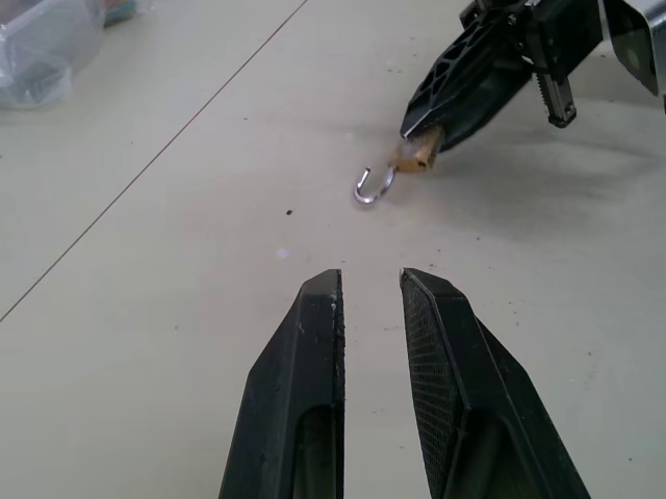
How distant is the spot at (x=496, y=276) from the spot at (x=585, y=231) in cm?

5.4

What's the camera's distance to the spot at (x=323, y=282) in cm?

8.5

Along the viewing direction, how far away is the spot at (x=459, y=52) in cm?

18.9

I'm wondering how far the spot at (x=555, y=186) is from the spot at (x=218, y=261). Use cm.

17.0

I need the actual distance from the spot at (x=323, y=282) to the spot at (x=71, y=240), not the on-screen one. Use cm.

17.3

How far away does the spot at (x=218, y=261) sit from the point where this was shot in cm?

18.8

Guess how far the spot at (x=585, y=231) is from the lens. Use cm.

19.2

For this photo, is the spot at (x=496, y=276) or the spot at (x=555, y=186) closer to the camera?

spot at (x=496, y=276)

